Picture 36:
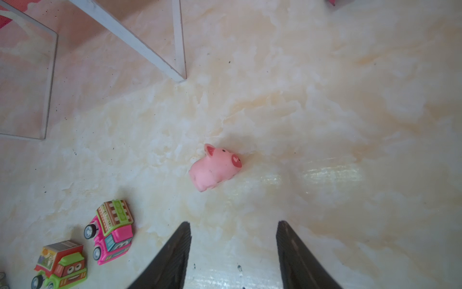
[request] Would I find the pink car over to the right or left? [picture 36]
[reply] left
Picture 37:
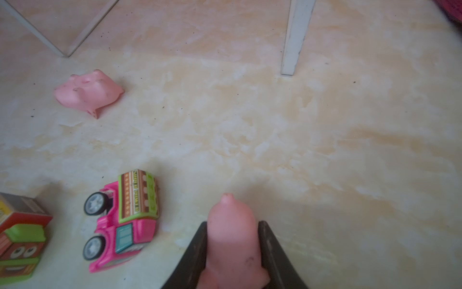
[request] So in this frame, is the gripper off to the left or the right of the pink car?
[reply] right
